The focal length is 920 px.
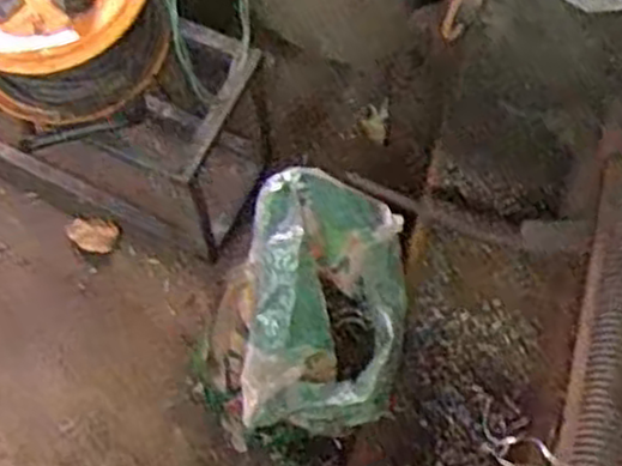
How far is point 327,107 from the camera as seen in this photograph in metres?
1.557

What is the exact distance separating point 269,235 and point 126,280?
0.568m

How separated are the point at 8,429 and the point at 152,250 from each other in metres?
0.346

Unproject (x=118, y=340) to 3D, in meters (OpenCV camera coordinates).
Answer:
(-0.301, 0.168, 1.430)

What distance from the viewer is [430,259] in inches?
42.37

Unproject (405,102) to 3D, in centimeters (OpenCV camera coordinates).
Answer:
(16.0, -22.2, 155.9)

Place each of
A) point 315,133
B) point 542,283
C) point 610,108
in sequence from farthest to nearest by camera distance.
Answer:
1. point 315,133
2. point 542,283
3. point 610,108

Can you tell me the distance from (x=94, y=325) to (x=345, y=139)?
0.531 m

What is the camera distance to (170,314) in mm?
1435

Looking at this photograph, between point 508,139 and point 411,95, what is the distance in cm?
53.8

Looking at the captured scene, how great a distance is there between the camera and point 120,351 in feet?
4.674

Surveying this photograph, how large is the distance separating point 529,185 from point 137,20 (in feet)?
1.606

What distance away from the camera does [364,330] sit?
110.4 cm

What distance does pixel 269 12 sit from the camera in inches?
54.48

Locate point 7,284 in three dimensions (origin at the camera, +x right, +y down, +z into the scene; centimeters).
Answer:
(-49.0, 8.4, 146.8)

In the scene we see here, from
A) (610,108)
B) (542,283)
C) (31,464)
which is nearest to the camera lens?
(610,108)

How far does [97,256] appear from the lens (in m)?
1.465

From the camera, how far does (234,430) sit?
1.375m

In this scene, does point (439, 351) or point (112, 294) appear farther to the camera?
point (112, 294)

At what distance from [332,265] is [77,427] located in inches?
21.28

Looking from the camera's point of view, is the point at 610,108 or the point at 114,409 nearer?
the point at 610,108

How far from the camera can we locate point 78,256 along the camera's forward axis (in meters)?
1.455

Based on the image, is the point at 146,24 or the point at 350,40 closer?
the point at 146,24
